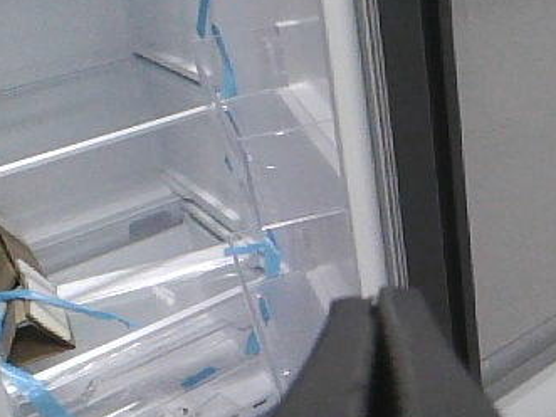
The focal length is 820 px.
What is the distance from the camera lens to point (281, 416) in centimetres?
8.5

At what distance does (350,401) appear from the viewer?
0.284ft

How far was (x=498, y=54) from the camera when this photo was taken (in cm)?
124.9

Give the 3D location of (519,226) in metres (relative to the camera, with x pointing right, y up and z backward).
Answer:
(0.409, -0.032, -1.370)

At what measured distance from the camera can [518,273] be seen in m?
1.39

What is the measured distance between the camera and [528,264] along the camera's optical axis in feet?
4.61

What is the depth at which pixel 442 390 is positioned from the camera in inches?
3.40

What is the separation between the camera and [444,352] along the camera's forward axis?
0.312ft

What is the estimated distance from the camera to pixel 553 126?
1351 mm

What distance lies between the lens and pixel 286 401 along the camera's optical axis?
0.09m
